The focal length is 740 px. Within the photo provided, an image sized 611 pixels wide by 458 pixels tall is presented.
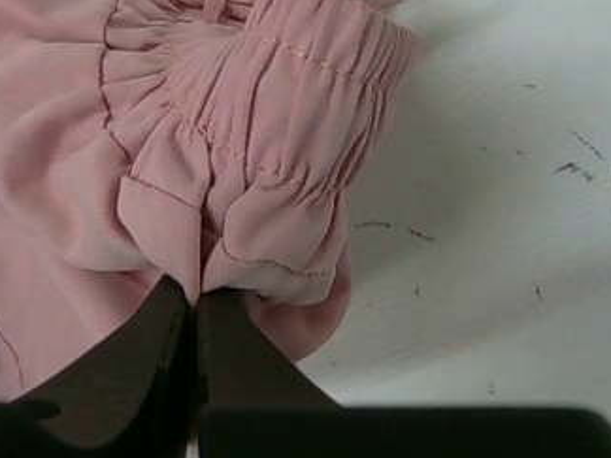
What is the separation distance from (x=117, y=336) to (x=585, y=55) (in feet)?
0.860

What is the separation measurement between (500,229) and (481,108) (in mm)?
53

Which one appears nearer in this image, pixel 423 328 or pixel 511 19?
pixel 511 19

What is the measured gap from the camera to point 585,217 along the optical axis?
1.055ft

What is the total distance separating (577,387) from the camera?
34.0 centimetres

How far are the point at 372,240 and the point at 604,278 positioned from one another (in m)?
0.098

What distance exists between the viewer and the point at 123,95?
0.592 ft

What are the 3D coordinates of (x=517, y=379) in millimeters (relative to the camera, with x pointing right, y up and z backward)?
(94, -67, -344)

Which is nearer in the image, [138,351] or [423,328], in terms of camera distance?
[138,351]

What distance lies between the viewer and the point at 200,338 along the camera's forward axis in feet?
0.336

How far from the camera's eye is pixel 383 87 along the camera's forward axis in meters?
0.153

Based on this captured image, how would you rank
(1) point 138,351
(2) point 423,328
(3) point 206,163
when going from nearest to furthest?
1. (1) point 138,351
2. (3) point 206,163
3. (2) point 423,328

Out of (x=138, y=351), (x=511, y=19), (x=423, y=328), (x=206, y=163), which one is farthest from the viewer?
(x=423, y=328)

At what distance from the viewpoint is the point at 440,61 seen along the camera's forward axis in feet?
1.036

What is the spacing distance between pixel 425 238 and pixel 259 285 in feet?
0.660

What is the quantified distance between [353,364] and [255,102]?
8.90 inches

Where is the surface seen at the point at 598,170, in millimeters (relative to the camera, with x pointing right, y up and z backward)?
(120, 25, -316)

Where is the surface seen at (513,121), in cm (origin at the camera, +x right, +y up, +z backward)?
(8.6, 4.5, -31.7)

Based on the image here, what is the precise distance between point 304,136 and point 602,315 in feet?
0.752

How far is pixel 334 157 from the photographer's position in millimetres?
149

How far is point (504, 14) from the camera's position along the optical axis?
30.7 centimetres

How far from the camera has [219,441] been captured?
3.3 cm
